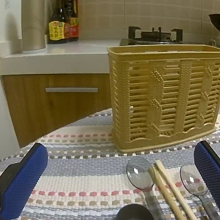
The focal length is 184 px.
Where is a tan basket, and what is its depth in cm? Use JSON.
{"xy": [166, 98], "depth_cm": 24.4}
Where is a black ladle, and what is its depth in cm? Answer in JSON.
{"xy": [134, 218], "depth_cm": 14.7}
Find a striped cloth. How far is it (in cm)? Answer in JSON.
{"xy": [67, 193], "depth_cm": 19.3}
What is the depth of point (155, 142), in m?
0.270
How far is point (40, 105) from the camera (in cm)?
49.2
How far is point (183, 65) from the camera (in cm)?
22.9
